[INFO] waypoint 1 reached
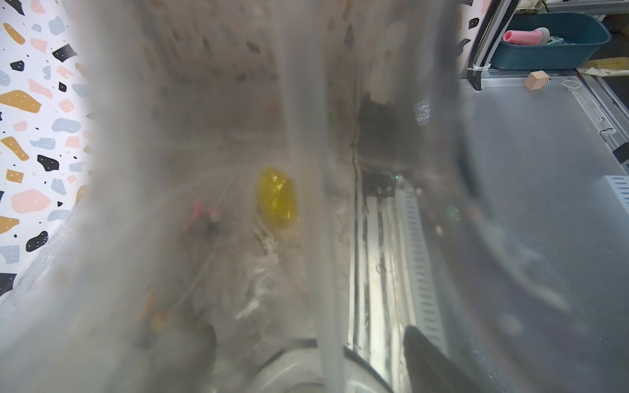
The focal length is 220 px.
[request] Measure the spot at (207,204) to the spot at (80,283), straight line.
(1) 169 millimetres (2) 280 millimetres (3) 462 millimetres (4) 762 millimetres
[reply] (2) 280 millimetres
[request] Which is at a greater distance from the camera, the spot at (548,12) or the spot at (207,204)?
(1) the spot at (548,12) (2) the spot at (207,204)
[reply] (1) the spot at (548,12)
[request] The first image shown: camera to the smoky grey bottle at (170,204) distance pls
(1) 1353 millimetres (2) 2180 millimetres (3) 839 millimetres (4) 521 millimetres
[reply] (4) 521 millimetres
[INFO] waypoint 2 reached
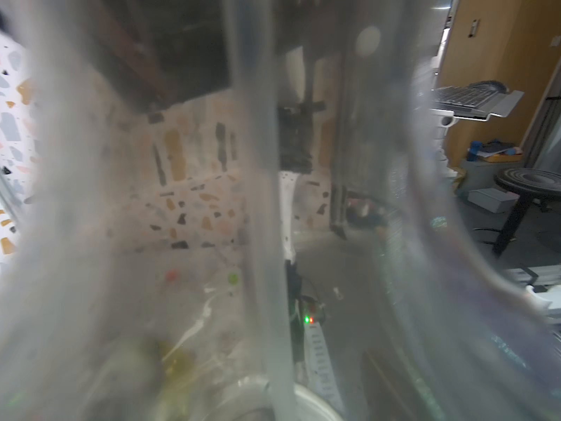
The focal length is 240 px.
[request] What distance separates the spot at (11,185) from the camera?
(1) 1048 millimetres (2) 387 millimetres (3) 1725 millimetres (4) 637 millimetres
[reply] (4) 637 millimetres
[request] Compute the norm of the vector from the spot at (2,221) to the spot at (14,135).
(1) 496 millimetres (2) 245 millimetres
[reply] (2) 245 millimetres
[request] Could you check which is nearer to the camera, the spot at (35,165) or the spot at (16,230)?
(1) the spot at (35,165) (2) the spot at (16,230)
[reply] (1) the spot at (35,165)
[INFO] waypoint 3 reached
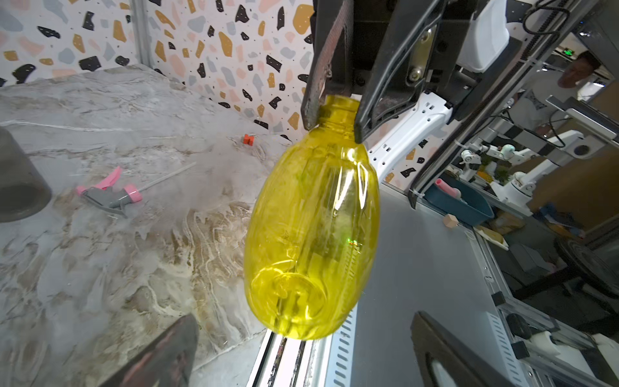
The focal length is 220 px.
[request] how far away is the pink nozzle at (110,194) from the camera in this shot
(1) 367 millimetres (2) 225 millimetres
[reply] (1) 367 millimetres
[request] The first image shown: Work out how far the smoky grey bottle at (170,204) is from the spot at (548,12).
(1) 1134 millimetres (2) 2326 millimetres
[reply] (1) 1134 millimetres
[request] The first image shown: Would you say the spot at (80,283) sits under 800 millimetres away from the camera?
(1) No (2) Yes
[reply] (2) Yes
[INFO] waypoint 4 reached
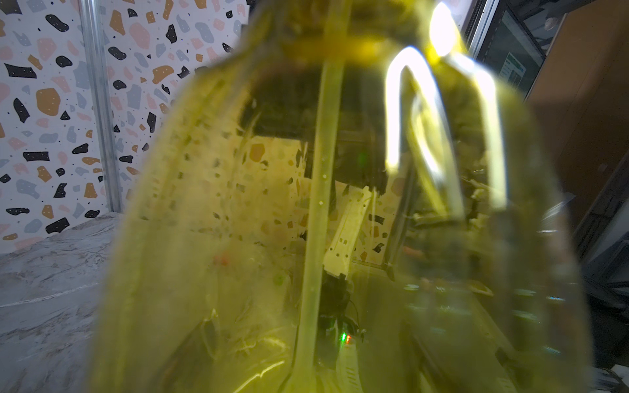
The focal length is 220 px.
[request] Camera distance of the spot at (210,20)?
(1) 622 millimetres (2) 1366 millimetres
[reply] (1) 622 millimetres
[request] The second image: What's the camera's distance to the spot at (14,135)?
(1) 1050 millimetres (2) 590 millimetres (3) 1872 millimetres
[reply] (2) 590 millimetres
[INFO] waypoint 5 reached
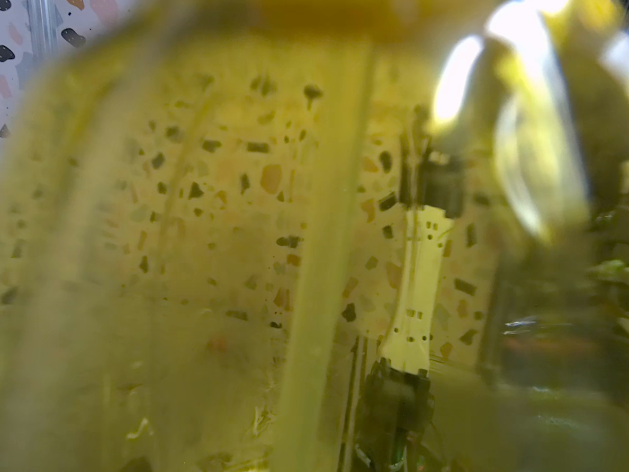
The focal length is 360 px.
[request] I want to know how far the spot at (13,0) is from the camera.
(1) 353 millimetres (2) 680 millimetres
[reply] (2) 680 millimetres
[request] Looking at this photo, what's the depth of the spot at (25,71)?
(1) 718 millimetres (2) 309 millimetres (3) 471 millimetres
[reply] (1) 718 millimetres
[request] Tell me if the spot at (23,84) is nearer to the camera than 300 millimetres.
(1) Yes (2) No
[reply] (2) No
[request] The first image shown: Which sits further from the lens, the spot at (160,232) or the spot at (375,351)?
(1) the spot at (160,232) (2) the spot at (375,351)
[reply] (1) the spot at (160,232)
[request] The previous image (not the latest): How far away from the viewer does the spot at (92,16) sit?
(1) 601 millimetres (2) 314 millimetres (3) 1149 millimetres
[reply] (1) 601 millimetres
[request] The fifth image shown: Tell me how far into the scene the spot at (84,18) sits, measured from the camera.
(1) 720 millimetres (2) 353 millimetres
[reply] (1) 720 millimetres
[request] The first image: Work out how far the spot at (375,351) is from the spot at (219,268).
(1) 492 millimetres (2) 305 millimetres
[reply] (2) 305 millimetres
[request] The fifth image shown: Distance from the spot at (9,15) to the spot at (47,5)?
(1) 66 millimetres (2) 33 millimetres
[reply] (1) 66 millimetres
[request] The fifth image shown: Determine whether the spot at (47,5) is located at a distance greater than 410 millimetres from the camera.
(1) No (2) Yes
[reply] (2) Yes
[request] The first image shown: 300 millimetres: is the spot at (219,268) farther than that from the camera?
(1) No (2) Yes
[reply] (2) Yes
